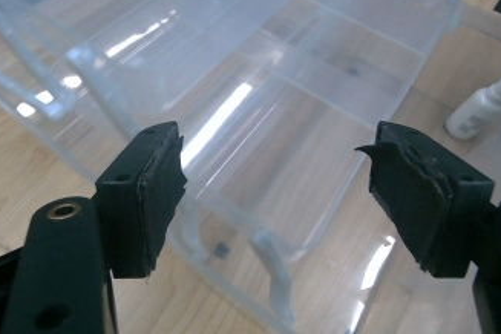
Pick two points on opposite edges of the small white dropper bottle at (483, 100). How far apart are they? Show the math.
True size ≈ 3.1 cm
Edges: (475, 90), (496, 117)
Size in the image = √((496 − 475)² + (117 − 90)²) = 34 px
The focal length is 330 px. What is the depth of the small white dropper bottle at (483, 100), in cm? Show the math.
Distance from the camera = focal length × true size / size in the image = 330 × 3.1 / 34 = 30.1 cm
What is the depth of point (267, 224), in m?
0.288
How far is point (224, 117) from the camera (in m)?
0.341
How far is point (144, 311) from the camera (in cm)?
24.7
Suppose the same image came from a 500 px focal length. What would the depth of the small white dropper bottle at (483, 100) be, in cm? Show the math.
Distance from the camera = focal length × true size / size in the image = 500 × 3.1 / 34 = 45.6 cm
